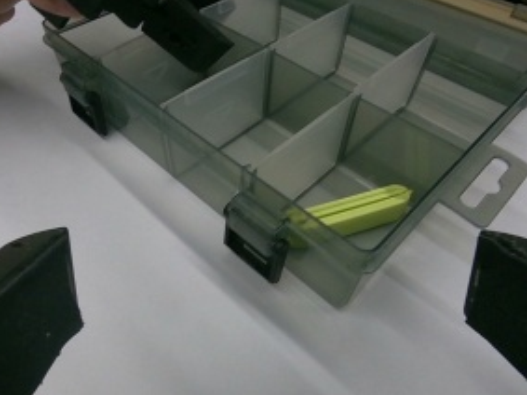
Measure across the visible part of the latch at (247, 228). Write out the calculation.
Physical span ≈ 2.7 cm
Edge pixels: (225, 211), (286, 257)
Apparent span = √((286 - 225)² + (257 - 211)²) = 76 px
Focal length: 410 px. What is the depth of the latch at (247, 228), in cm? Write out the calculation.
Distance = focal length · physical span / apparent span = 410 · 2.7 / 76 = 14.6 cm
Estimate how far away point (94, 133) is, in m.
0.214
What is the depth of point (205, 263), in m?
0.166
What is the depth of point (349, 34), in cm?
22.7
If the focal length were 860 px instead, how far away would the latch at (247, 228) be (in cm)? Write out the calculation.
Distance = focal length · physical span / apparent span = 860 · 2.7 / 76 = 30.6 cm
